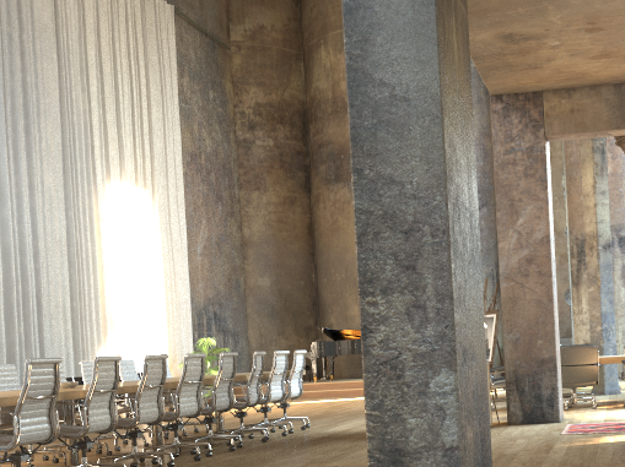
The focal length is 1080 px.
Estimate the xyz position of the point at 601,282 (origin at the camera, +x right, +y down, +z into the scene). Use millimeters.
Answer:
(4892, 805, 18018)

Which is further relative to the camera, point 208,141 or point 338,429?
point 208,141

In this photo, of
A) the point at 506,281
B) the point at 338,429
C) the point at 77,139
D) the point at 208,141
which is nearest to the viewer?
the point at 506,281

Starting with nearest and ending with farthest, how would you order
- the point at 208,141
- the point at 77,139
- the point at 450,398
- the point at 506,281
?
the point at 450,398, the point at 506,281, the point at 77,139, the point at 208,141

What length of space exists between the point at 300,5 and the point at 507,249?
18.5 m

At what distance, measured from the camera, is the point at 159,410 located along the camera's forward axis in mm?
9815

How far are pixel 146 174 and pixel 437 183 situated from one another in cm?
1783

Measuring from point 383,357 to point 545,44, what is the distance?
6.52 m

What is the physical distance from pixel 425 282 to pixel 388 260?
0.66 ft

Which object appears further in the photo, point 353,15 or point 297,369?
point 297,369

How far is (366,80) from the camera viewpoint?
16.8ft

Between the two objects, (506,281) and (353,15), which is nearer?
(353,15)

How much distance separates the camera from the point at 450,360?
489 cm

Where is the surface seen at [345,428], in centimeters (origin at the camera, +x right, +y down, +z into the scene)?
(41, 245, 1348)

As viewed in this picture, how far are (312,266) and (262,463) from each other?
19503 mm

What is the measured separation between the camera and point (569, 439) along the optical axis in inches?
391

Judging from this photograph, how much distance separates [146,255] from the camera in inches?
866

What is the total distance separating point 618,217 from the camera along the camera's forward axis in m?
25.2

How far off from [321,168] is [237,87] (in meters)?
2.90

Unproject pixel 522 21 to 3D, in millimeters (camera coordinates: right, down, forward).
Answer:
(1905, -1909, 9946)

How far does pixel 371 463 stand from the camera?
4944 millimetres

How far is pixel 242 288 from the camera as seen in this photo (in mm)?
27628

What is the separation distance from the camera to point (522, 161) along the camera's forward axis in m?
12.6
